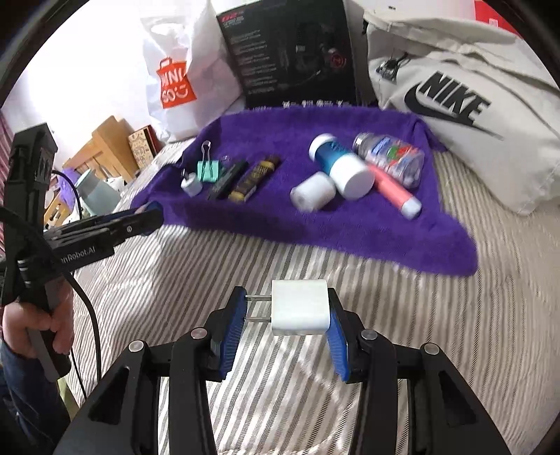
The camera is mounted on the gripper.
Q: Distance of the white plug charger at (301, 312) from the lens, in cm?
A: 9.7 cm.
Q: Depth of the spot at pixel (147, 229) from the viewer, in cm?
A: 16.1 cm.
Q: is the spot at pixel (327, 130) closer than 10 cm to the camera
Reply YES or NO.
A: NO.
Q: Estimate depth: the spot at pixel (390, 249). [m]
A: 0.148 m.
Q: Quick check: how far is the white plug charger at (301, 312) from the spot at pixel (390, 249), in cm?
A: 9.1 cm.
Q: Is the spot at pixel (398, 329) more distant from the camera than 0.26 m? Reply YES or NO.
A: NO.
